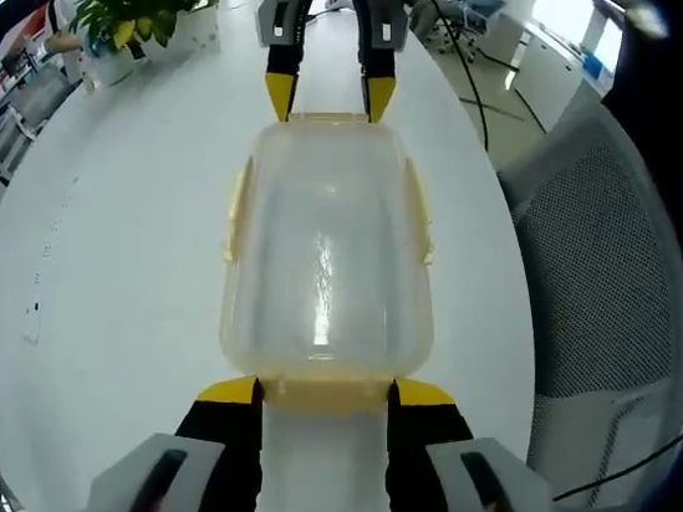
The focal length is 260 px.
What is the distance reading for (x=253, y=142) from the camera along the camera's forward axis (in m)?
0.26

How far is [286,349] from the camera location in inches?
6.81

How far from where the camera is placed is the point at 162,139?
270mm

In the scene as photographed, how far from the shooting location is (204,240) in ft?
0.71

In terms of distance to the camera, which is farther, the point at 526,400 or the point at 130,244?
the point at 130,244

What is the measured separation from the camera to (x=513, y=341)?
195mm

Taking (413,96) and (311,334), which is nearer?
(311,334)

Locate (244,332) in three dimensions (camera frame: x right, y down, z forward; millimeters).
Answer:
(-70, 55, 176)

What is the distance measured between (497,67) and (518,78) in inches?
11.87

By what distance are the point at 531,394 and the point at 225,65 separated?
64.5 centimetres

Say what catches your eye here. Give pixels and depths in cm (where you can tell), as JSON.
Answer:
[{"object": "potted plant", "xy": [151, 0]}, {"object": "clear plastic food container", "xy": [329, 262]}, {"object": "white tabletop", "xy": [121, 274], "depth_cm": 19.6}]

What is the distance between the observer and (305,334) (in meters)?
0.18

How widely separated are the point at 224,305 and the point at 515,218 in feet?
1.07

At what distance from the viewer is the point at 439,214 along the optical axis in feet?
0.79

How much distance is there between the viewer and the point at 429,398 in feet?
0.29

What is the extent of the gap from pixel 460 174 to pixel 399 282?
15.7 centimetres

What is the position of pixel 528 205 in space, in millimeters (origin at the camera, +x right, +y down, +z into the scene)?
(221, -59, 250)
